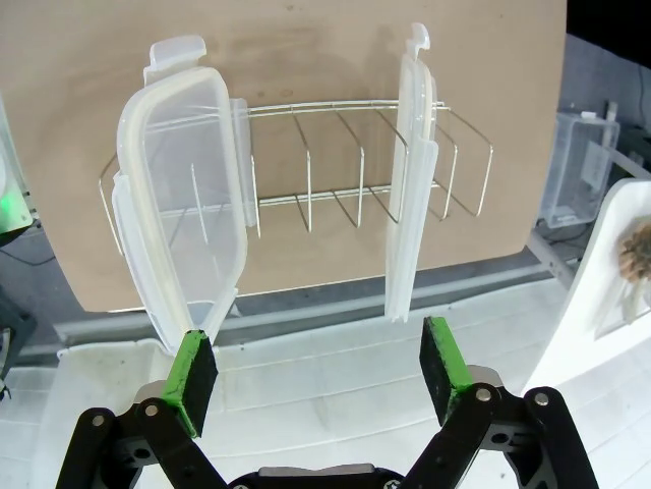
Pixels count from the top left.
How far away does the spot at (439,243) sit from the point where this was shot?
It's roughly 0.428 metres from the lens.
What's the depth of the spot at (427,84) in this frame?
Close to 0.177 metres.
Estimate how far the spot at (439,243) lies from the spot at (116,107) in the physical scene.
About 0.378 metres, straight-line.
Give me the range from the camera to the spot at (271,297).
Estimated at 1.643 metres.
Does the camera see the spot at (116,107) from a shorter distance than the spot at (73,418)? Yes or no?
yes
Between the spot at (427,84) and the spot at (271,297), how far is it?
I get 1.524 metres.
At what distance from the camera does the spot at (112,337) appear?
Approximately 1.547 metres.
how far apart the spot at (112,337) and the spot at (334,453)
Estimated: 1.160 metres.
